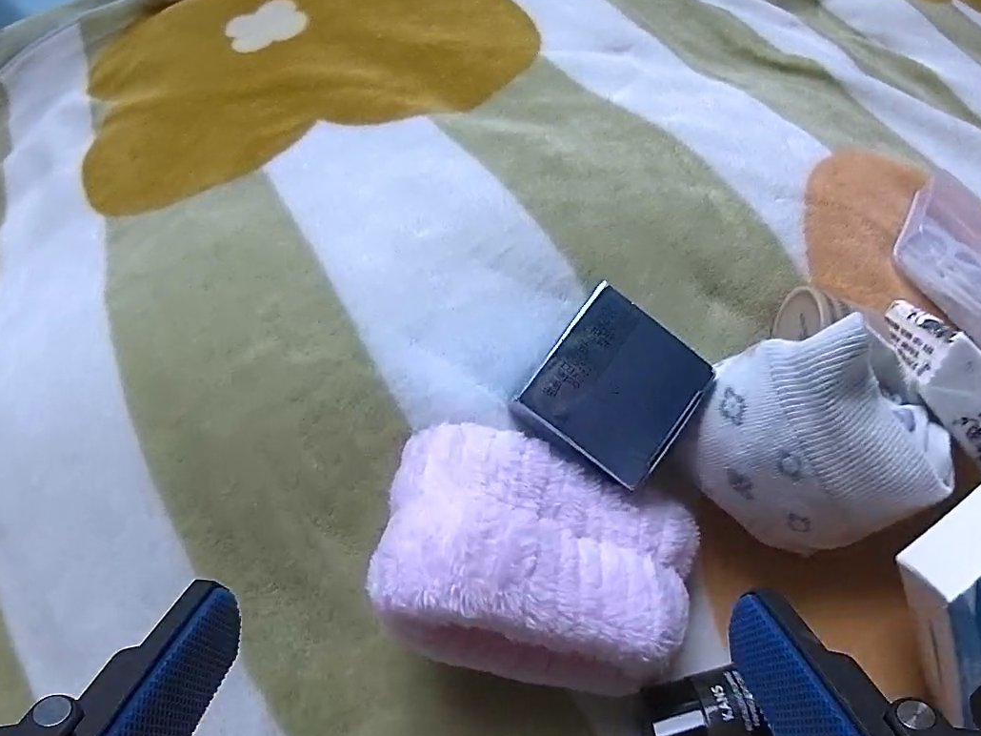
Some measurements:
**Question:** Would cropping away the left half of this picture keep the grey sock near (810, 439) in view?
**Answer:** Yes.

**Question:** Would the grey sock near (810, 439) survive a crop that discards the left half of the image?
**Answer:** Yes.

